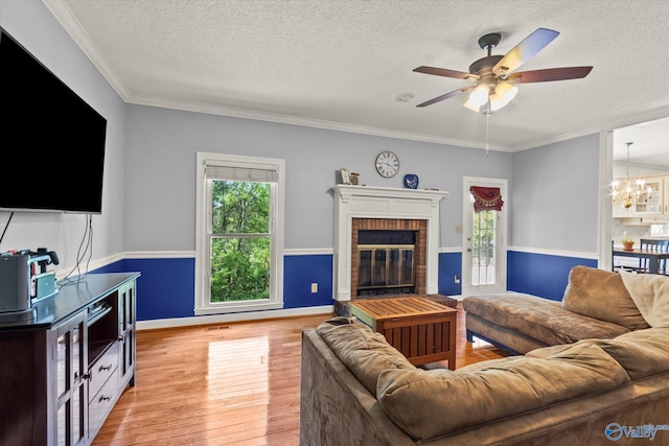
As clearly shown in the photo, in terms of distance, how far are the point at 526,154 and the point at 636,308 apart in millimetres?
3556

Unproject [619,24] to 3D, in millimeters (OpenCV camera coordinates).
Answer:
(1945, -1356, 2184)

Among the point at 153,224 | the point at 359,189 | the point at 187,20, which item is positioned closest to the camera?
the point at 187,20

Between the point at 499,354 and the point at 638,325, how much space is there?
1087mm

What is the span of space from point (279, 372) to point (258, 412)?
540mm

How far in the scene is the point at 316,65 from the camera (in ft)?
9.29

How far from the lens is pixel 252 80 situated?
3.15 m

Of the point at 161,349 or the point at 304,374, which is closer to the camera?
the point at 304,374

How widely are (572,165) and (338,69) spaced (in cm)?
394

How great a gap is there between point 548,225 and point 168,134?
218 inches

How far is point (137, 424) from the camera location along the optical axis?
2.01 metres

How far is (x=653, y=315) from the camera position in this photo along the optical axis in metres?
2.35

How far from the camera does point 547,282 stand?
498 centimetres

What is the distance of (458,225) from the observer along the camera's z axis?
17.1 ft

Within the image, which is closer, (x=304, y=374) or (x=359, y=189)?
(x=304, y=374)

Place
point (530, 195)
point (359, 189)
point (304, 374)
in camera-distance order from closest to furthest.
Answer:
point (304, 374)
point (359, 189)
point (530, 195)

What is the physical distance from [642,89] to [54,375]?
5.03 meters

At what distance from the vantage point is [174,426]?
6.54 feet

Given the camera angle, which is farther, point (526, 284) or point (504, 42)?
point (526, 284)

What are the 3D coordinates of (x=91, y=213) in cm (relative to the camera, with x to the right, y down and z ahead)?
(-174, -7, 229)

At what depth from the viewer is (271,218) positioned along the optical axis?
4.16 metres

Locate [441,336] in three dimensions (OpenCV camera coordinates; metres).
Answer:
(0.90, 0.96, 2.68)

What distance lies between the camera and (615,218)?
284 inches
